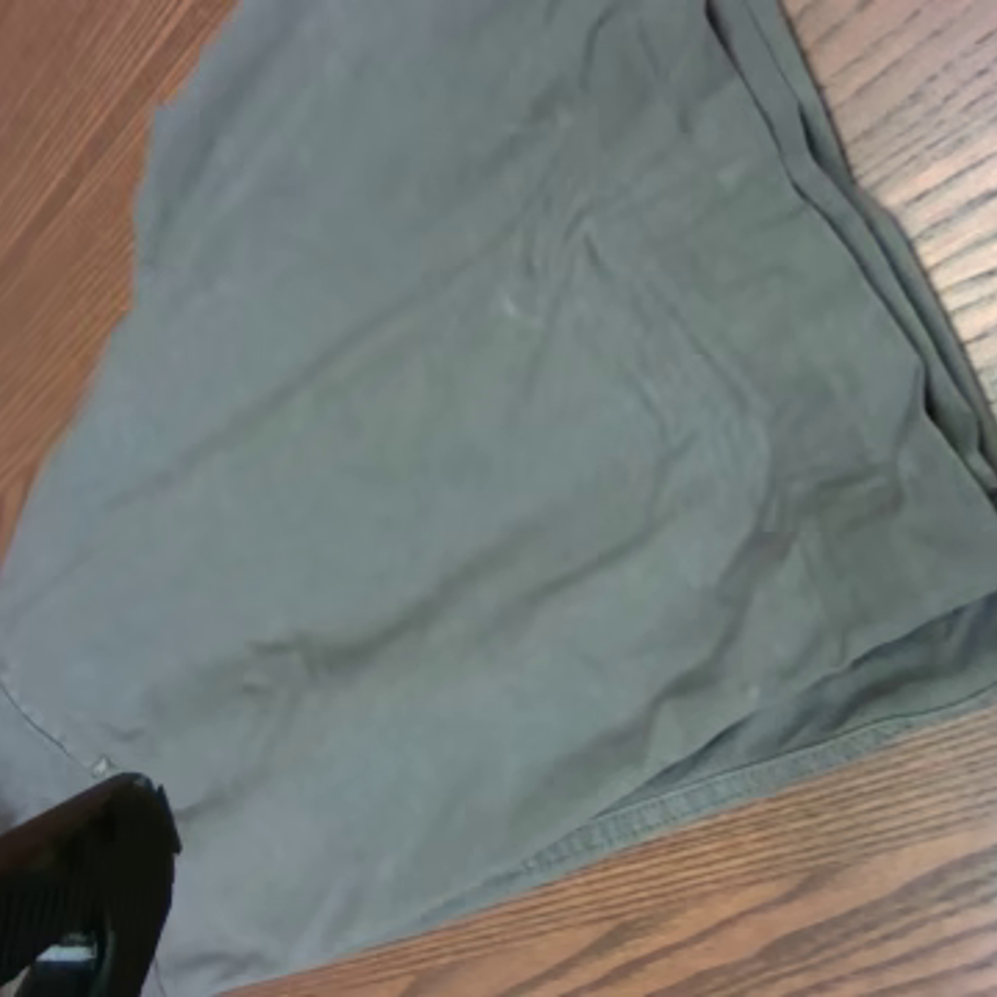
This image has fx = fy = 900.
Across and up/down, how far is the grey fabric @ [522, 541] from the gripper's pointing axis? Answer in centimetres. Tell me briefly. It's 2.4 centimeters left and 6.9 centimeters down.
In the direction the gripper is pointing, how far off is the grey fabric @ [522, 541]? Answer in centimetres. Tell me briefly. About 19.8 centimeters along the axis.
